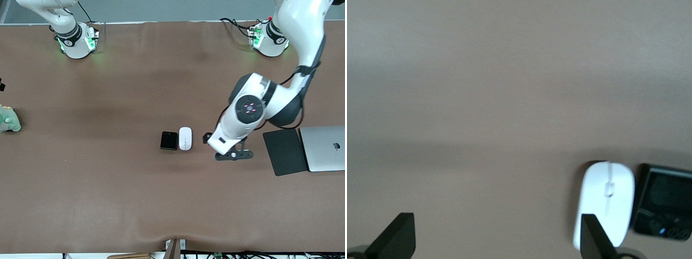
| depth of the mouse located at x=605, y=203 | 31.1 cm |
| pixel x=370, y=199/pixel x=358, y=255 farther from lens | pixel x=370, y=199 |
| depth order pixel x=403, y=242 vs pixel x=541, y=71 - farther | pixel x=541, y=71 |
| pixel x=541, y=71 distance from the mouse located at x=605, y=203 | 15.9 cm |
| Euclidean distance pixel x=370, y=199 to pixel x=489, y=209 | 13.8 cm |
